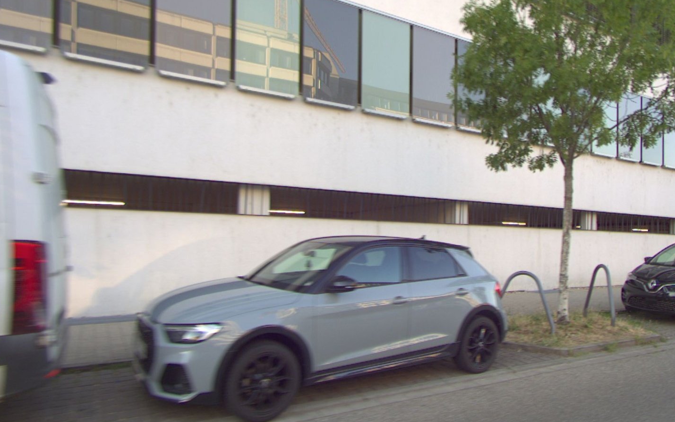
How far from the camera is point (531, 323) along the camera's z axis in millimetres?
6750

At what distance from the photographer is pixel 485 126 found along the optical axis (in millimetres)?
8376

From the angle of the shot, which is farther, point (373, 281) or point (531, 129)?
point (531, 129)

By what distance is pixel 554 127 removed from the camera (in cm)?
652

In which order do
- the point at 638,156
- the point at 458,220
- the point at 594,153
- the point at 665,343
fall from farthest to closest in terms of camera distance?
1. the point at 638,156
2. the point at 594,153
3. the point at 458,220
4. the point at 665,343

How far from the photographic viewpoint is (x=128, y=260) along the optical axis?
814cm

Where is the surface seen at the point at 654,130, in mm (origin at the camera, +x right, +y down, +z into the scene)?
(4761, -1156, 6751)

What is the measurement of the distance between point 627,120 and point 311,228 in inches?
238

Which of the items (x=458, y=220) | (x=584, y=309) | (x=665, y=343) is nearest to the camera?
(x=665, y=343)

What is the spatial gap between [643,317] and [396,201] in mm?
7083

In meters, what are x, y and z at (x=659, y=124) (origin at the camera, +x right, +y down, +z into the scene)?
(4.71, -1.21, 6.58)

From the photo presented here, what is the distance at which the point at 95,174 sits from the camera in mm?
9047

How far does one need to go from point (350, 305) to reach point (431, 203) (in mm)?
8900

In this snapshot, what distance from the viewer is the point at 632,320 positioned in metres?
7.90

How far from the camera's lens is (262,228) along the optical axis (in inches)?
364

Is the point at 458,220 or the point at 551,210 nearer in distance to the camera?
the point at 458,220

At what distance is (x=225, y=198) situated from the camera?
45.4 feet

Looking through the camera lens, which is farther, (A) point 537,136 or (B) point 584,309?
(B) point 584,309

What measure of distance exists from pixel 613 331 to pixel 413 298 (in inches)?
159

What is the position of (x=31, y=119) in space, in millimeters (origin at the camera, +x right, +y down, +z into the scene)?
(-2058, -588, 3322)

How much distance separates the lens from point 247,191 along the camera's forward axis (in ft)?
30.7

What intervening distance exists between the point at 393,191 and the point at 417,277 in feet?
20.3

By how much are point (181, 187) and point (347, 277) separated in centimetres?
801
